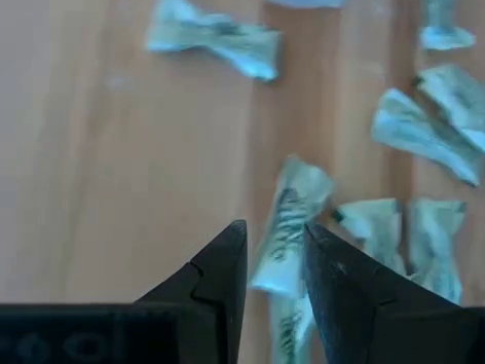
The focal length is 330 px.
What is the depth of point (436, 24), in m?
0.173
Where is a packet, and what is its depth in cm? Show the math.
Pixel: (186, 29)
Edges: (151, 20), (276, 53)
Apparent size = sqrt((276 - 151)^2 + (53 - 20)^2) = 129 px
True size ≈ 6.1 cm
Depth = focal length * true size / apparent size = 330 * 6.1 / 129 = 15.6 cm
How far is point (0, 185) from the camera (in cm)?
13.3
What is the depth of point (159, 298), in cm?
6.0
